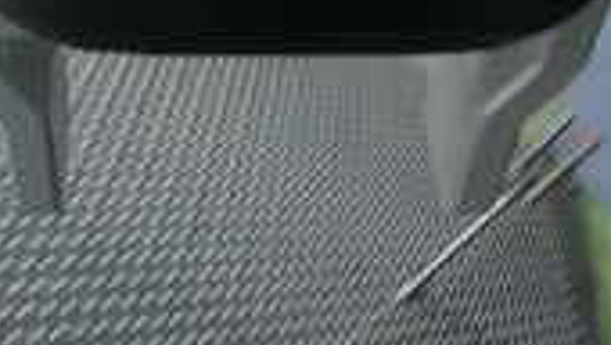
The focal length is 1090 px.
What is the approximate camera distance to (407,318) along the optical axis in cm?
76.4

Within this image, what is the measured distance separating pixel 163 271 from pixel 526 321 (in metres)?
0.362

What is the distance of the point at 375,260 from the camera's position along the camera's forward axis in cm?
79.0

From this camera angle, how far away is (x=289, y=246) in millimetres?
729

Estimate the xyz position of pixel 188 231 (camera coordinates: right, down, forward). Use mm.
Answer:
(-71, 36, 664)

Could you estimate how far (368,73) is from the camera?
1.025m

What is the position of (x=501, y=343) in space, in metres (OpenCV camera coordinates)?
(0.141, 0.124, 0.826)

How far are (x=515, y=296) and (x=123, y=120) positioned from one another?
0.365 m

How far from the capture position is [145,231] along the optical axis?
25.08 inches

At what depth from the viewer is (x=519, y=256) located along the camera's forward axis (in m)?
0.951

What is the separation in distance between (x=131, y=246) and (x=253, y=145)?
196mm

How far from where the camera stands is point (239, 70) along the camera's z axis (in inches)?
33.82

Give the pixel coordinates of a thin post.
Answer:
(461, 246)

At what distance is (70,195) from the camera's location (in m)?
0.613
